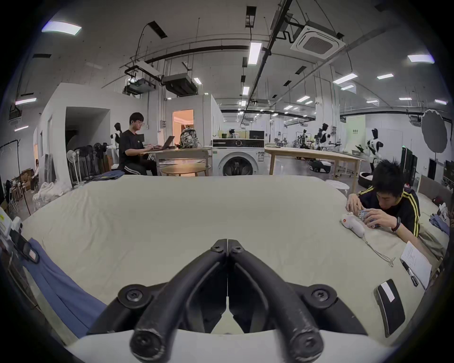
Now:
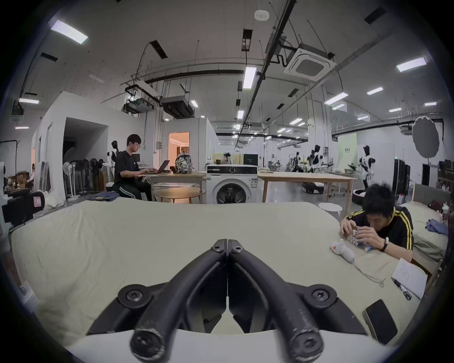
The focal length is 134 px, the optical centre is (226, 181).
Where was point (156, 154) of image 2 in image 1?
[160, 133]
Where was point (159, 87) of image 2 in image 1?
[160, 66]
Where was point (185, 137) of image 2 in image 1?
[189, 115]
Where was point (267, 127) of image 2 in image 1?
[274, 104]
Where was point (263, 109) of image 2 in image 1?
[269, 86]
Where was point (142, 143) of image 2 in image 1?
[145, 121]
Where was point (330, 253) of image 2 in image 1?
[340, 226]
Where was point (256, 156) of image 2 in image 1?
[262, 133]
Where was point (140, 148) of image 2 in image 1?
[143, 127]
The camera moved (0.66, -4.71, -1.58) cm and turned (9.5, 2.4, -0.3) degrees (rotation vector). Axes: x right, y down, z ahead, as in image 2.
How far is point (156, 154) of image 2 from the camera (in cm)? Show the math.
In image 1: (160, 133)
Lens distortion: too large to triangulate
Estimated depth ≈ 580.2 cm
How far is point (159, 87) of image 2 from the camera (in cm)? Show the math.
In image 1: (160, 66)
Lens distortion: too large to triangulate
Estimated depth ≈ 478.4 cm
